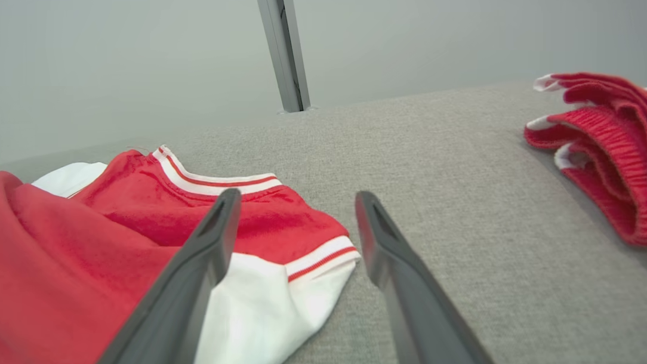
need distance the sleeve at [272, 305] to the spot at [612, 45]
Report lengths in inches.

31.1

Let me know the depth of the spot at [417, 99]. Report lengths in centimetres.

35.5

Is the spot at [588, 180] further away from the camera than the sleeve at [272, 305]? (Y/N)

Y

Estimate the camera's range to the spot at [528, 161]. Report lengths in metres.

0.225

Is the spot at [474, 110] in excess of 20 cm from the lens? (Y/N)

Y

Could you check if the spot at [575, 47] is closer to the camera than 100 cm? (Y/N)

Y

